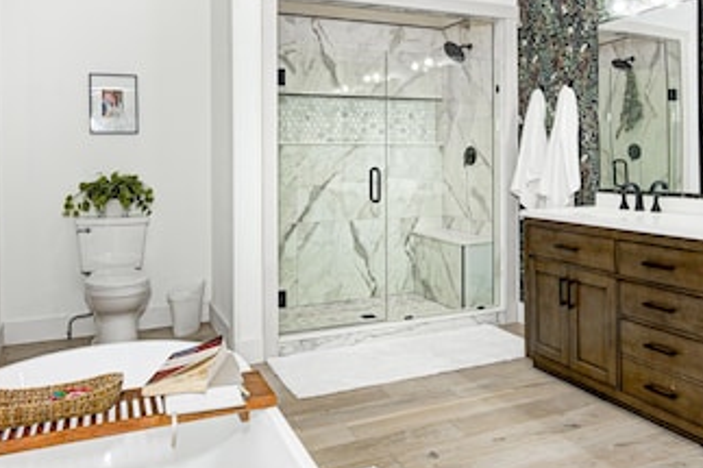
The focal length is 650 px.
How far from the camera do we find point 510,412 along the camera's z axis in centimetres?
302

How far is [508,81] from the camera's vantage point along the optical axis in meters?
4.36

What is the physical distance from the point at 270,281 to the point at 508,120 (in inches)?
76.2

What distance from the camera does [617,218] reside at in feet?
10.2

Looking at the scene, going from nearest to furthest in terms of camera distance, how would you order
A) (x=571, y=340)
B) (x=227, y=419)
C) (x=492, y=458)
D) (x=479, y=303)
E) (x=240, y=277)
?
1. (x=227, y=419)
2. (x=492, y=458)
3. (x=571, y=340)
4. (x=240, y=277)
5. (x=479, y=303)

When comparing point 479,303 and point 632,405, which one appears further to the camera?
point 479,303

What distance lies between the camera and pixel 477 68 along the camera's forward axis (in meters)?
4.60

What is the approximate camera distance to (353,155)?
15.8 ft

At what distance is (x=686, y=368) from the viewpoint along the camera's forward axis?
2632 mm

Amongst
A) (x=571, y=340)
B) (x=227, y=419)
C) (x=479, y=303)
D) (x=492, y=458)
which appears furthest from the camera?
(x=479, y=303)

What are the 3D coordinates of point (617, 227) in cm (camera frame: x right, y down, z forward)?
(121, -4, 291)

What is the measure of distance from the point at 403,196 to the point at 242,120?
1643 mm

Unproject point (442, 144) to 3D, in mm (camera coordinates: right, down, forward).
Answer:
(707, -690, 4896)

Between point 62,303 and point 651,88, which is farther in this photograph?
point 62,303

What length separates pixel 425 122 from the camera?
4.90m

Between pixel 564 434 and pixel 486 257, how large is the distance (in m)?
1.99

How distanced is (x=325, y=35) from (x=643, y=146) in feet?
7.40

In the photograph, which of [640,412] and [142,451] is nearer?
[142,451]

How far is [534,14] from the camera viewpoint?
13.7 feet

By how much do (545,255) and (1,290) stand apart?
10.8 feet

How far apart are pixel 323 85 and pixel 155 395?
10.8 feet

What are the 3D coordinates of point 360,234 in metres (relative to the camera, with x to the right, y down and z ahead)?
(0.08, -0.02, 4.90)

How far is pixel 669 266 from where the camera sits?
2.66 m
